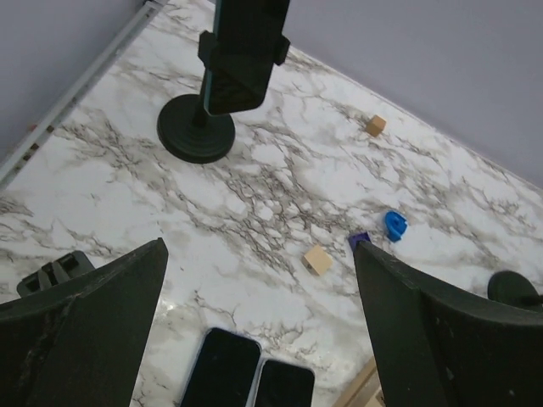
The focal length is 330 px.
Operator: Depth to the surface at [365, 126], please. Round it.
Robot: About 62 cm.
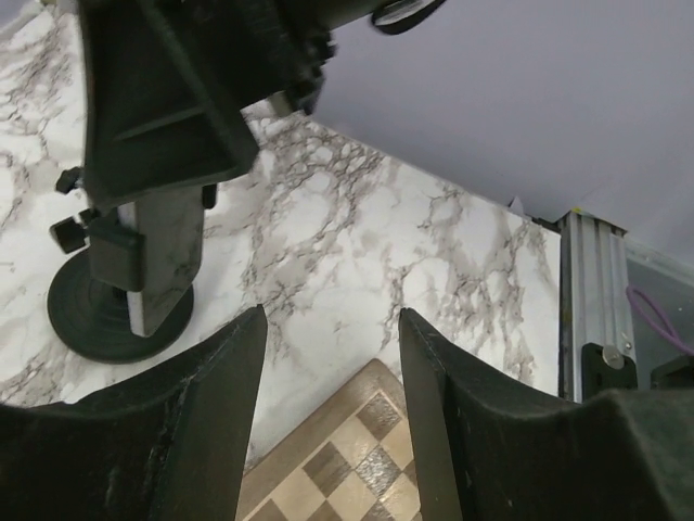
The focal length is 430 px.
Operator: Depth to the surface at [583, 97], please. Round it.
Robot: About 48 cm.
